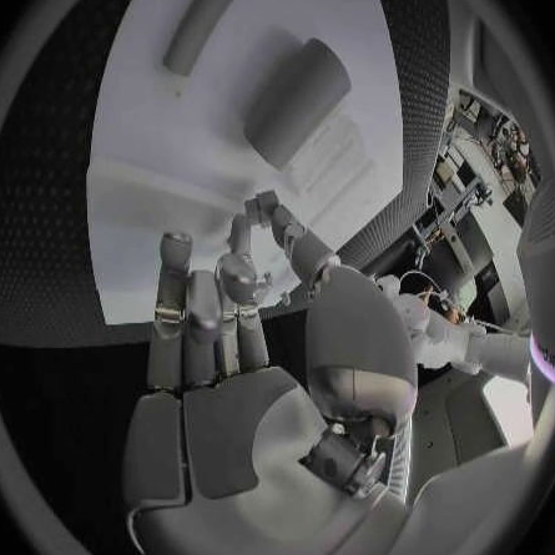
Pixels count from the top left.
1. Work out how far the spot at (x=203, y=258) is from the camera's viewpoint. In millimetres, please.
172
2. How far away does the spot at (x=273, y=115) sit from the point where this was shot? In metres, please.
0.070
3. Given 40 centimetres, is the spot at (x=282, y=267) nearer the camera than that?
yes
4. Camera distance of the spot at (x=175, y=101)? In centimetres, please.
6.0
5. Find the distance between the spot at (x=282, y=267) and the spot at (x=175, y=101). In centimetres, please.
24.3
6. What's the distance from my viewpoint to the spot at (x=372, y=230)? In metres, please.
0.374
